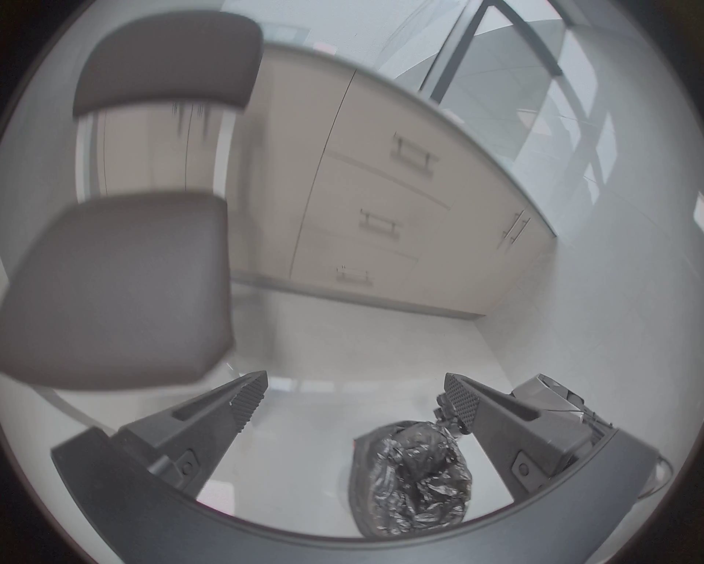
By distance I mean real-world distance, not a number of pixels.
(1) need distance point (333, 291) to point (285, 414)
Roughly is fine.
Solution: 524 millimeters
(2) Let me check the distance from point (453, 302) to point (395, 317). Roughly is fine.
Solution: 328 millimeters
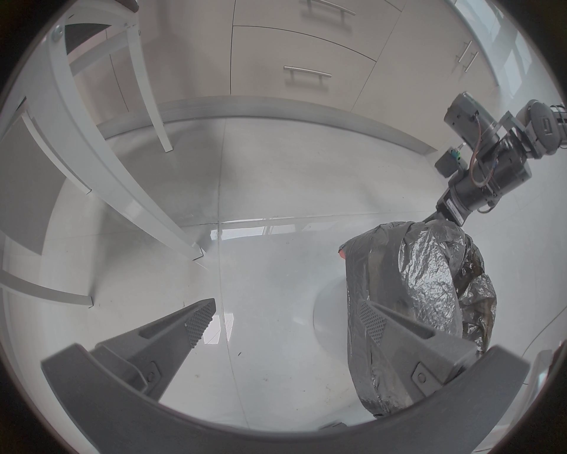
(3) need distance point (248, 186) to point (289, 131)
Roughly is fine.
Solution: 313 millimeters
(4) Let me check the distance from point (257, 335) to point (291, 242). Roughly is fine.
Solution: 212 millimeters
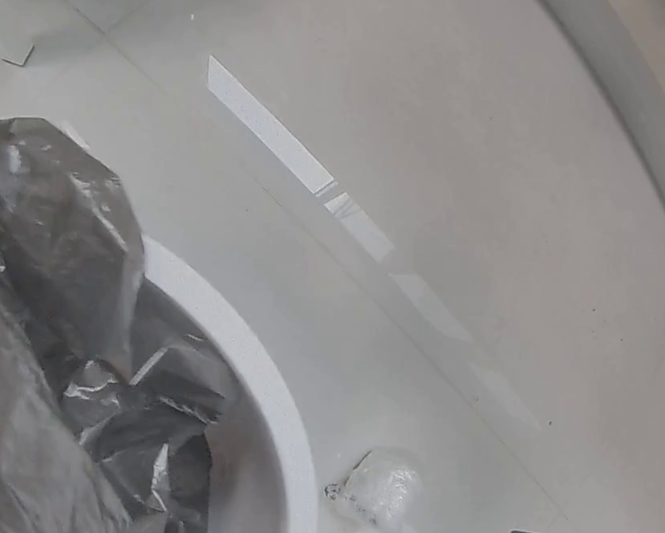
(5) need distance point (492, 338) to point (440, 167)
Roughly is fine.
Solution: 192 millimeters
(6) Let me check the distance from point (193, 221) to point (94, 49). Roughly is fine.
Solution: 186 millimeters
